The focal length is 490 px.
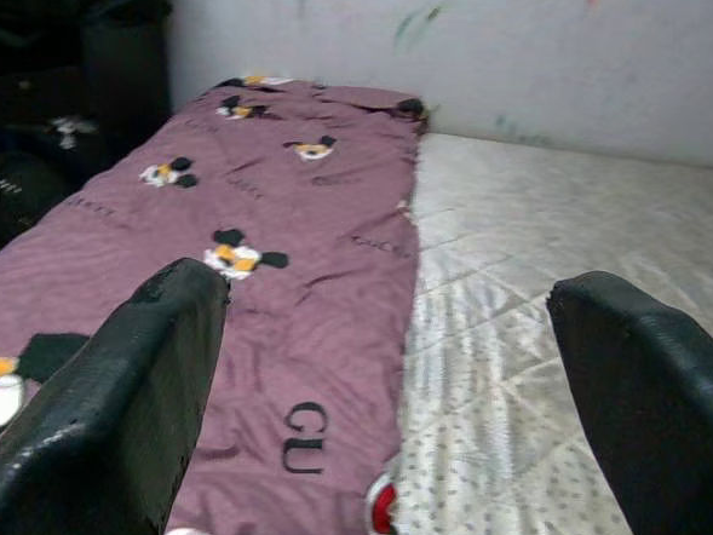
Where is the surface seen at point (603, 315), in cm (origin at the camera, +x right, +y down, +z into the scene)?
(4.1, 0.8, 8.3)

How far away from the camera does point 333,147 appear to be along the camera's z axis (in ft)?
3.80

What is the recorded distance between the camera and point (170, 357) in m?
0.07

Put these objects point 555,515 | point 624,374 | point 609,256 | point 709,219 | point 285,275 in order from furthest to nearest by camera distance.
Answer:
point 709,219, point 609,256, point 285,275, point 555,515, point 624,374

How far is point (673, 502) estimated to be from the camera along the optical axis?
2.67 inches

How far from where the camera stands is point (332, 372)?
570mm

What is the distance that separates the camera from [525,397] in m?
0.60

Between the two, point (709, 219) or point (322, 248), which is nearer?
point (322, 248)

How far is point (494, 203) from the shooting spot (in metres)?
1.06

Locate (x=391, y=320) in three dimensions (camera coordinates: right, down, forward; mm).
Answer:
(47, 70, 664)

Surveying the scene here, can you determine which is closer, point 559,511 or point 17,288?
point 559,511

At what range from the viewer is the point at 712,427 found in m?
0.06

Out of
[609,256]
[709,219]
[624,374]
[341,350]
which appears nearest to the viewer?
[624,374]

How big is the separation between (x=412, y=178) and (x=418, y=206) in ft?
0.31

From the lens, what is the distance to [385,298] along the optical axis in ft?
2.32

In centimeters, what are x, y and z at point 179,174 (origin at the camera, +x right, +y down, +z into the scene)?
(-35.4, -18.6, 99.4)

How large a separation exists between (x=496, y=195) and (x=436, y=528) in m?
0.79

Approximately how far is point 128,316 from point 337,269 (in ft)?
2.24

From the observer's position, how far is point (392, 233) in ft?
2.84

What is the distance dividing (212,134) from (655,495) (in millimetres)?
1197

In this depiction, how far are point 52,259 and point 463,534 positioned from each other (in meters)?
0.66

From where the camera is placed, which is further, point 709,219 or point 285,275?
point 709,219

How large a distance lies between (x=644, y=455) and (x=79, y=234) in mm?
872
